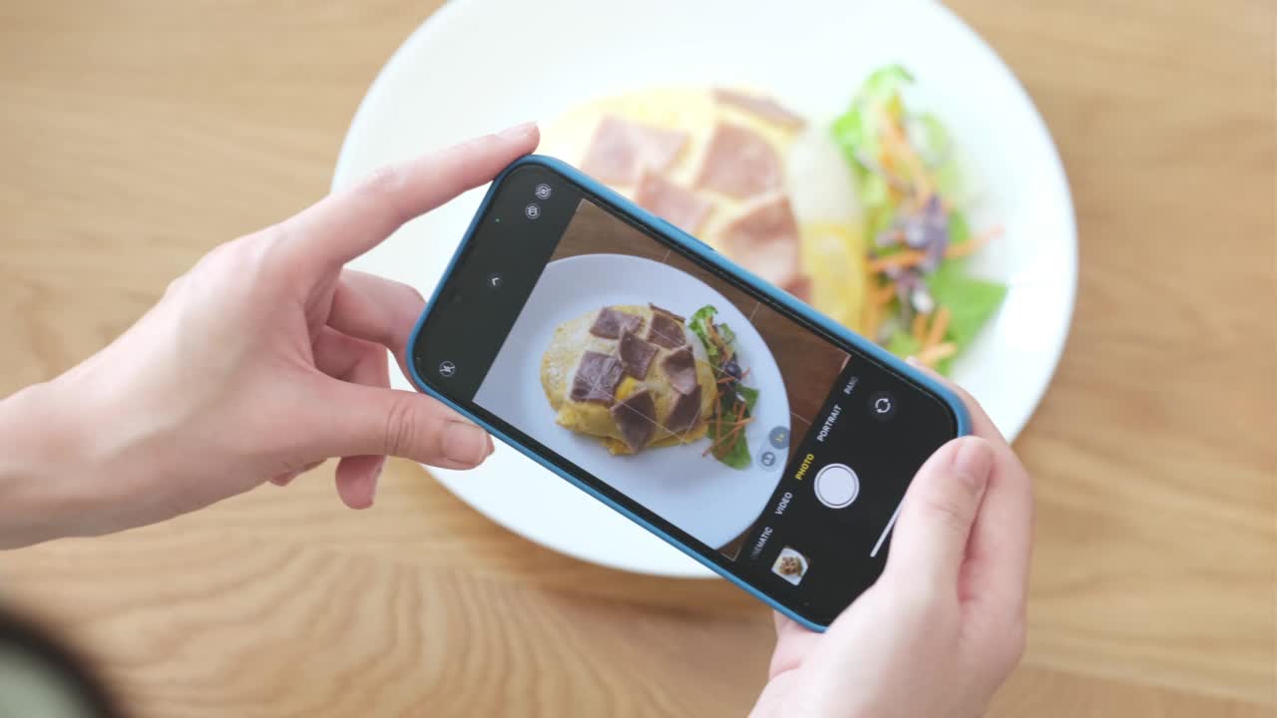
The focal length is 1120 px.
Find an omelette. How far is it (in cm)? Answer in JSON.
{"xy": [730, 181], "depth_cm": 39.2}
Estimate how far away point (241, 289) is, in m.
0.281
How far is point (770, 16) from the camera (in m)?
0.412
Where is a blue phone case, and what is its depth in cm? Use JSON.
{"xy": [707, 258], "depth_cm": 29.8}
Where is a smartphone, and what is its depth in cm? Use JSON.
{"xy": [678, 389], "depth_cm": 30.1}
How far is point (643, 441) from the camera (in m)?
0.301
